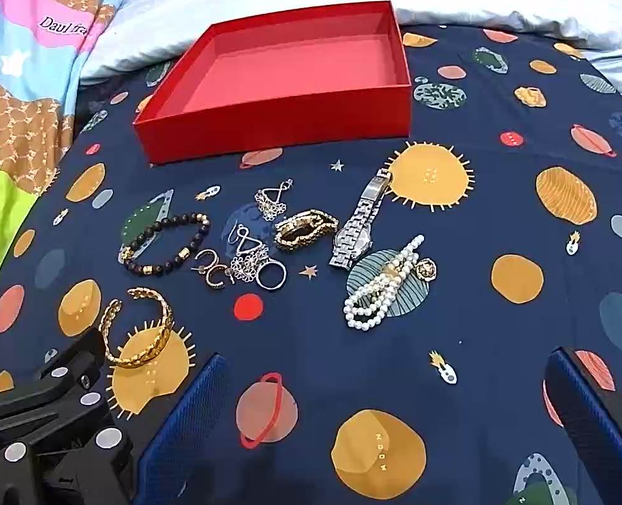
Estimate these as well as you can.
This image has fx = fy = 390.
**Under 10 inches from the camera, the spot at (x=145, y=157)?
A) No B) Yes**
A)

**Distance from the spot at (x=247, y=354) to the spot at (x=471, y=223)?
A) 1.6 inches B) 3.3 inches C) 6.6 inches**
C)

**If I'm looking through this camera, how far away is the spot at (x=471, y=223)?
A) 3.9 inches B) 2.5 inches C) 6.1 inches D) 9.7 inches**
D)

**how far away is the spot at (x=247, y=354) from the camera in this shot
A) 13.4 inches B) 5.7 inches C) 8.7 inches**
C)

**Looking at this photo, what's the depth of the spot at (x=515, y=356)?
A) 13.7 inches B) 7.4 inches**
B)

